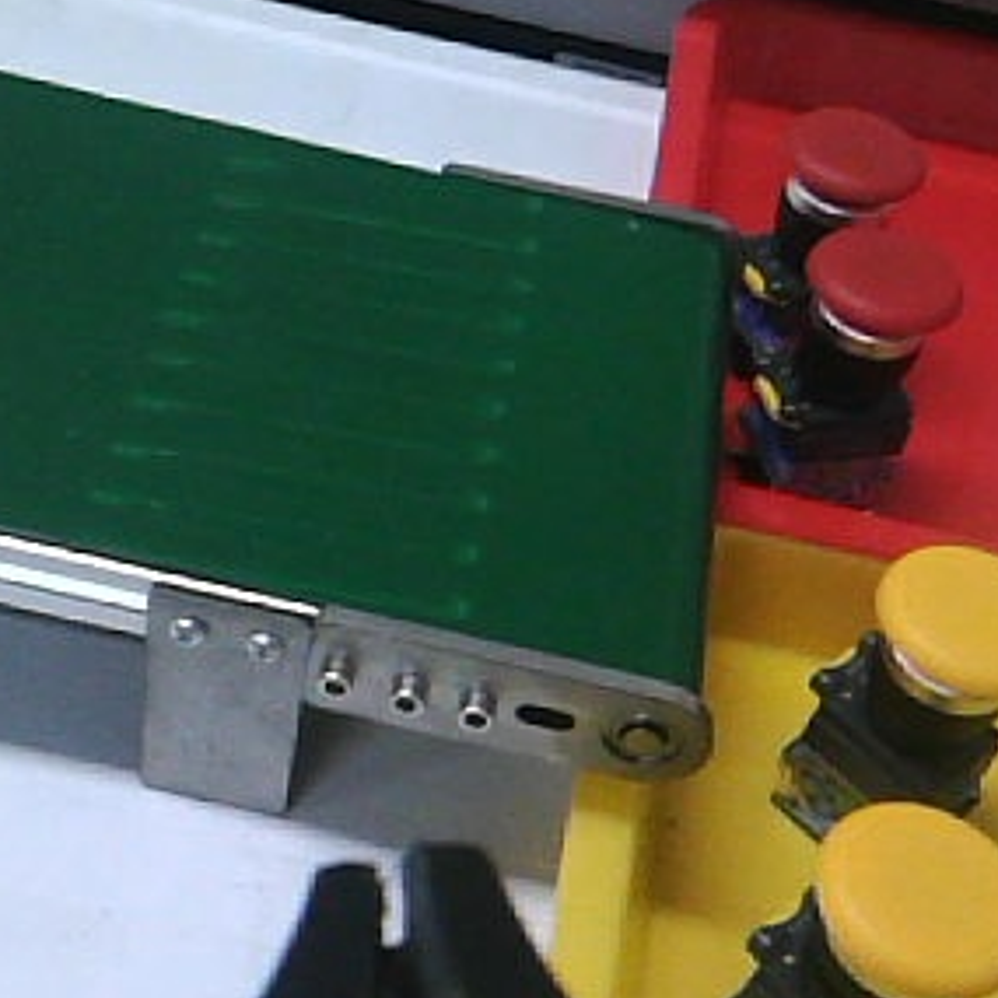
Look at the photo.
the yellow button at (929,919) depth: 29.6 centimeters
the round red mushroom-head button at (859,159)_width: 3.4 centimeters
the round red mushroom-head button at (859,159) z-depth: 44.9 centimeters
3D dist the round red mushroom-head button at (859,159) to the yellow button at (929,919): 22.5 centimeters
